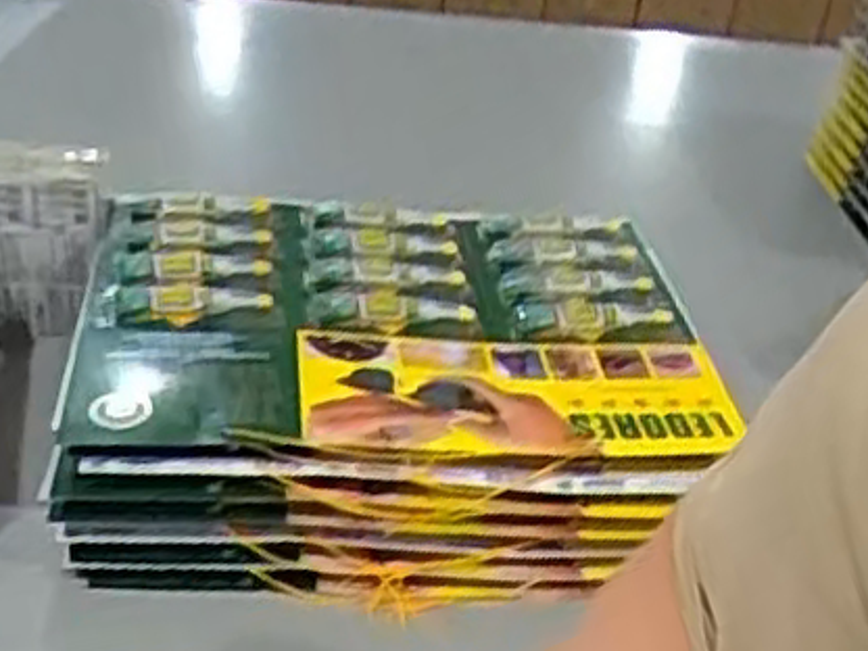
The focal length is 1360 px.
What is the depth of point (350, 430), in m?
0.752
